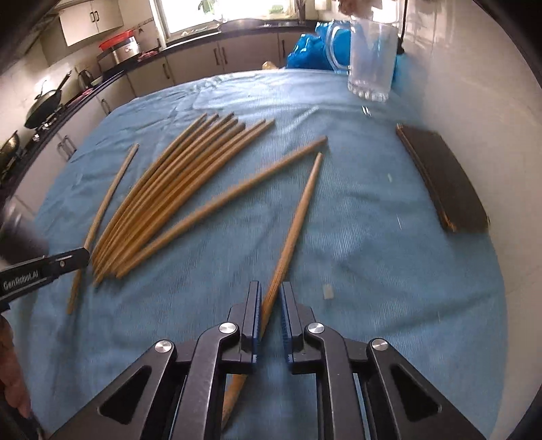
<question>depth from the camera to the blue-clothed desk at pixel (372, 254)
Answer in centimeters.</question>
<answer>Approx. 13 centimeters.</answer>
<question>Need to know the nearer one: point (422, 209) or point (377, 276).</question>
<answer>Point (377, 276).</answer>
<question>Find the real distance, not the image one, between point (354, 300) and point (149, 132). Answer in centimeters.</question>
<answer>Approx. 34 centimeters.</answer>
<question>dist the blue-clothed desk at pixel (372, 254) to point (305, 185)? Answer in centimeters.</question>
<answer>Approx. 8 centimeters.</answer>
